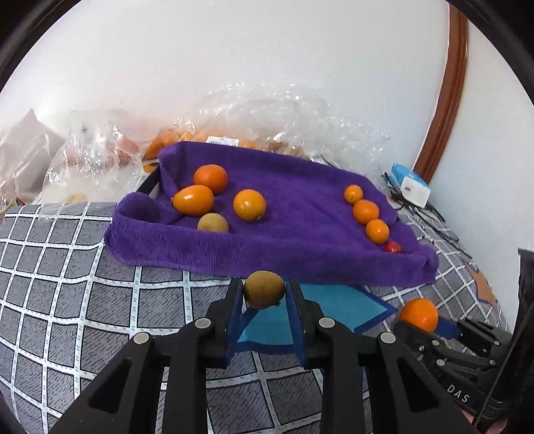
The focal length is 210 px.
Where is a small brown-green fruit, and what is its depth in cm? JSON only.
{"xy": [264, 289], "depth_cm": 11.2}
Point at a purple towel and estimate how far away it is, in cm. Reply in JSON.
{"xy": [294, 214], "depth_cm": 24.5}
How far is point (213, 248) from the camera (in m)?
0.15
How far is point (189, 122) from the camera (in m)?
0.31
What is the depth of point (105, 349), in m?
0.09
